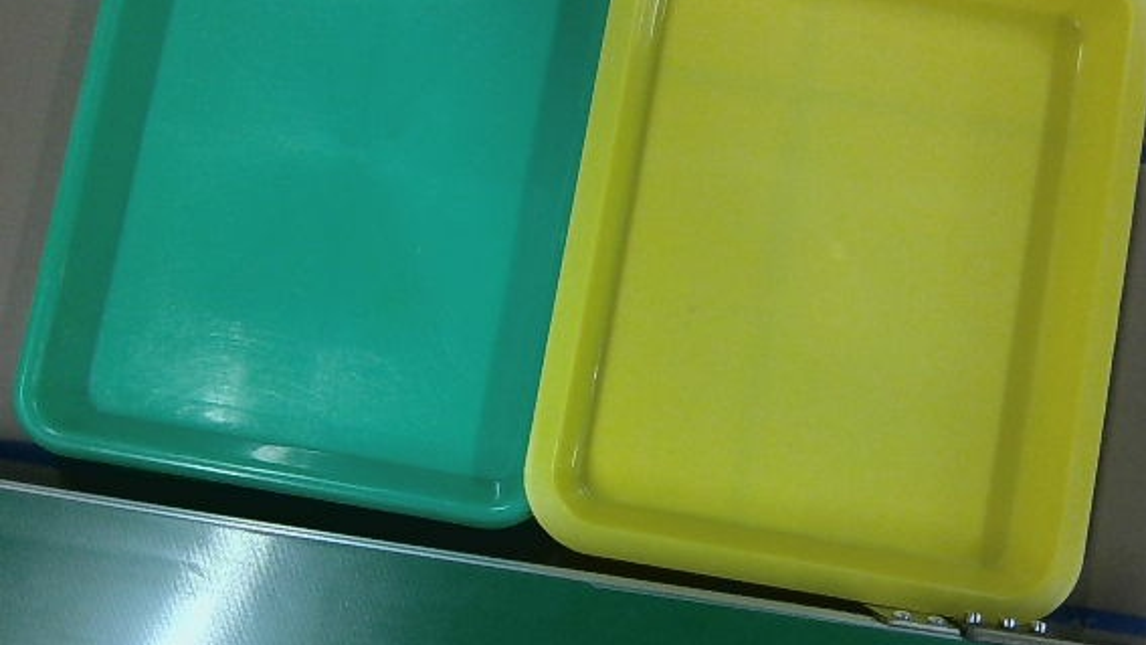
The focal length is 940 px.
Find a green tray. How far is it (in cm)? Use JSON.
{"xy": [304, 257], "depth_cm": 46.0}
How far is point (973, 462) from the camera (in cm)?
46.2
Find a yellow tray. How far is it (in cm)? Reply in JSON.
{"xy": [837, 314], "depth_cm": 46.6}
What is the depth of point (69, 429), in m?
0.43
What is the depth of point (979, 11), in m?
0.48
